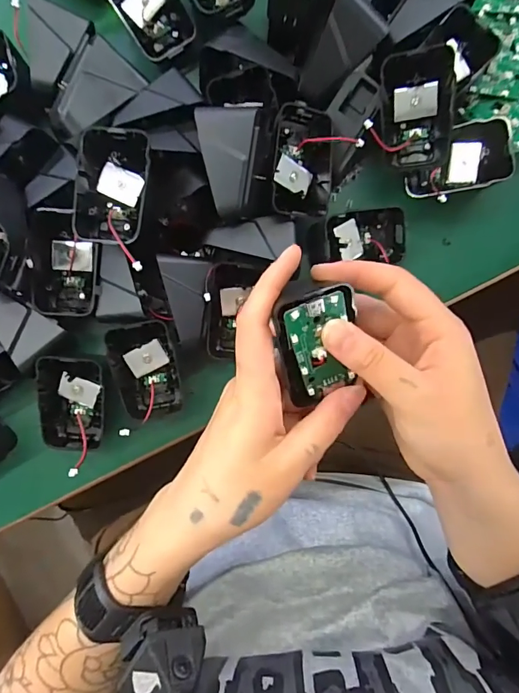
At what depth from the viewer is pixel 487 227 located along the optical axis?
1.078 ft

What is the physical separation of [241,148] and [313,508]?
0.959 ft

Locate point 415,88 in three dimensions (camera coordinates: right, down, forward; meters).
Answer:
(0.103, -0.171, 0.283)

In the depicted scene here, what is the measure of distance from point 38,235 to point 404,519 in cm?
38.2

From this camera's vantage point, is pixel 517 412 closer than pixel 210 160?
No

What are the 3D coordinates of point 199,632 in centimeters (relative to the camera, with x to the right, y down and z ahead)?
(-3.3, 16.0, 24.0)

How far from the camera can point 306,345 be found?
223 mm

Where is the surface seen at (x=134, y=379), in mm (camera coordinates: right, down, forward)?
(-90, 24, 307)

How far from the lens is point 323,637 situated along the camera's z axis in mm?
284

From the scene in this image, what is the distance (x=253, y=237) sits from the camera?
0.294m

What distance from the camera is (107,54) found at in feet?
0.903

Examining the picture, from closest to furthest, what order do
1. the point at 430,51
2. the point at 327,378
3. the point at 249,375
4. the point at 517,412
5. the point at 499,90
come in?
the point at 249,375 → the point at 327,378 → the point at 430,51 → the point at 499,90 → the point at 517,412

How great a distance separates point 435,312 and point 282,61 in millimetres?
199

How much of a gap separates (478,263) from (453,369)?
0.488 feet

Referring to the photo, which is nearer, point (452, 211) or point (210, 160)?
point (210, 160)

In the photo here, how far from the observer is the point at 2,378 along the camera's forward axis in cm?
32.0

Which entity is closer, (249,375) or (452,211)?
(249,375)

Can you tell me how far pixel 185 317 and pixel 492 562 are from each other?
24.2 centimetres

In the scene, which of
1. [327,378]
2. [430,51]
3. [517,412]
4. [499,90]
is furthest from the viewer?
[517,412]

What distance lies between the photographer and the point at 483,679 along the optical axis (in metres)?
0.212

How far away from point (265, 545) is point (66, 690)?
0.158 meters

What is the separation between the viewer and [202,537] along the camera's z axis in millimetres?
222

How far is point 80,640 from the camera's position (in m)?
0.254
